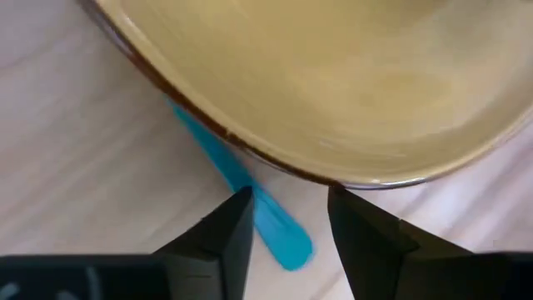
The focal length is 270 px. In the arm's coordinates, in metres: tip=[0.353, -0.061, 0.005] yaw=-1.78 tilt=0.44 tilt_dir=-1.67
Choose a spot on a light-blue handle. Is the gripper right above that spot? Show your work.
Light-blue handle: at (271, 221)
Where the gripper would land: (286, 194)
Gap right in the image ≈ -0.007 m
Gap up in the image ≈ -0.012 m
Image right, in the arm's axes = (cos(yaw), sin(yaw)) = (cos(-1.78), sin(-1.78)) = (-0.208, -0.978)
Image up, in the arm's axes = (-sin(yaw), cos(yaw)) = (0.978, -0.208)
Move = gap right * image right + gap up * image up = -0.007 * (-0.208, -0.978) + (-0.012) * (0.978, -0.208) = (-0.010, 0.009) m
Target = tip + move = (0.353, -0.061) + (-0.010, 0.009) = (0.343, -0.052) m
Distance to move = sqrt((-0.010)^2 + 0.009^2) = 0.013 m
Lined up (within 0.02 m)? 0.013 < 0.02, so yes
